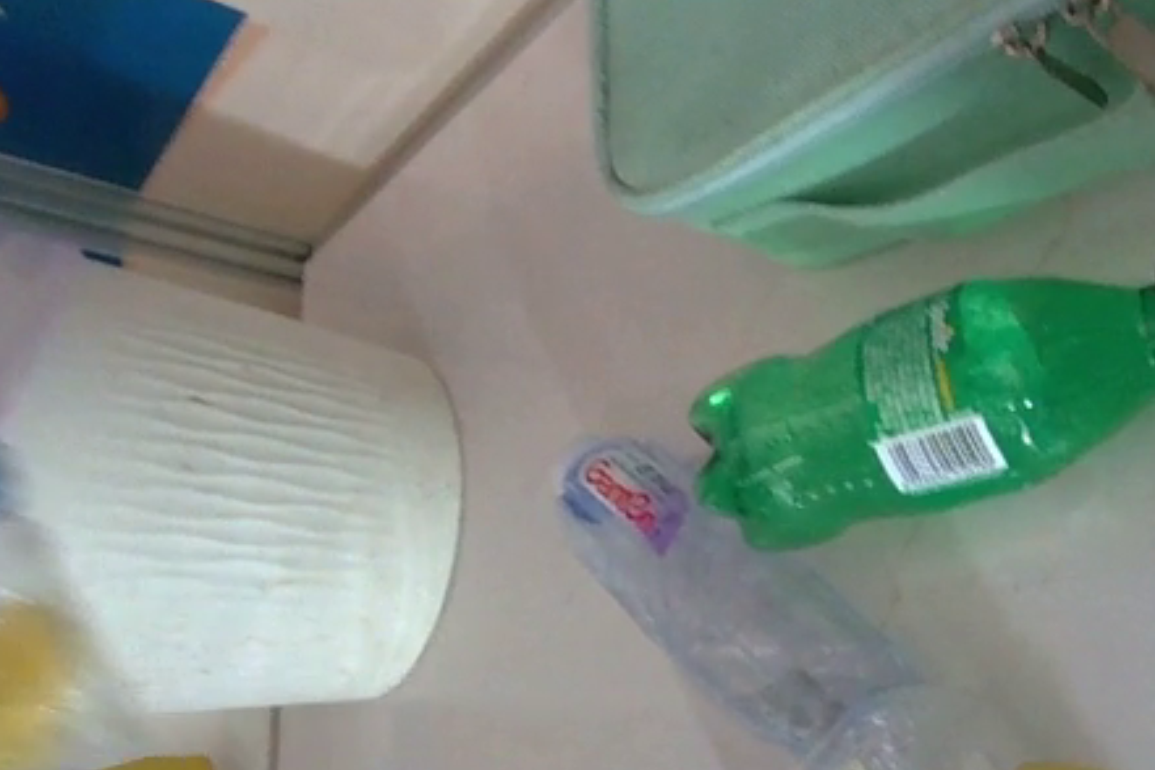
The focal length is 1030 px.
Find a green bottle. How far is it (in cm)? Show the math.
Position in the image: (967, 391)
Endpoints: (951, 291), (1016, 487)
Apparent size = sqrt((1016 - 951)^2 + (487 - 291)^2) = 206 px
Physical size: about 5.5 cm
Depth = focal length * physical size / apparent size = 1030 * 5.5 / 206 = 27.5 cm
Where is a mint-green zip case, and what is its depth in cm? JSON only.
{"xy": [881, 30], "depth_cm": 26.1}
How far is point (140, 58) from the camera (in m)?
0.66
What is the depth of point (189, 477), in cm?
47.7
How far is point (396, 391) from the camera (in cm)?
58.2
